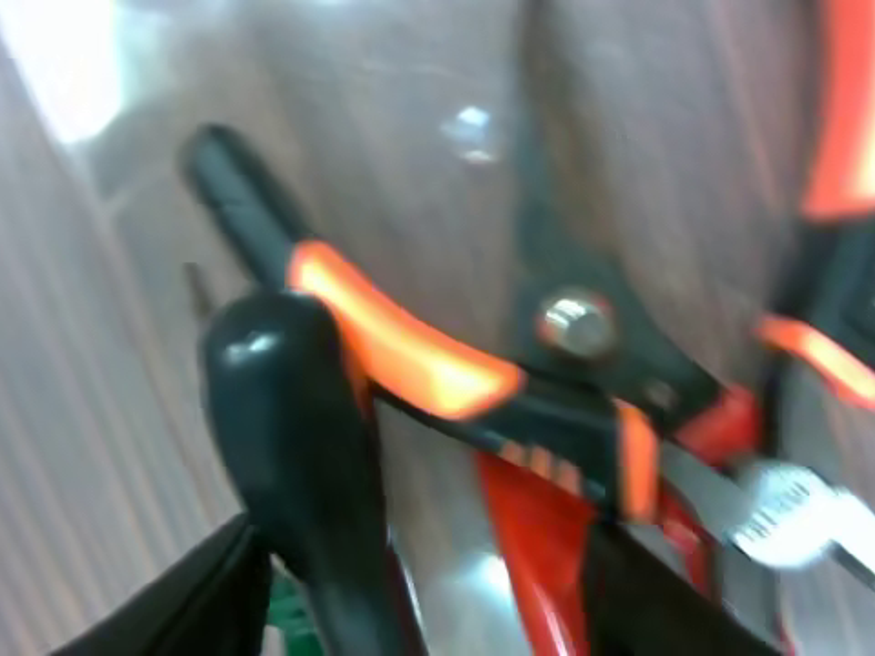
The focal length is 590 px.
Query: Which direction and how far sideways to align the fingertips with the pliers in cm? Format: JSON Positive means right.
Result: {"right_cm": 3.8}
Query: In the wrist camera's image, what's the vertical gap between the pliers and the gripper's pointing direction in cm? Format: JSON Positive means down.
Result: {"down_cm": -1.6}
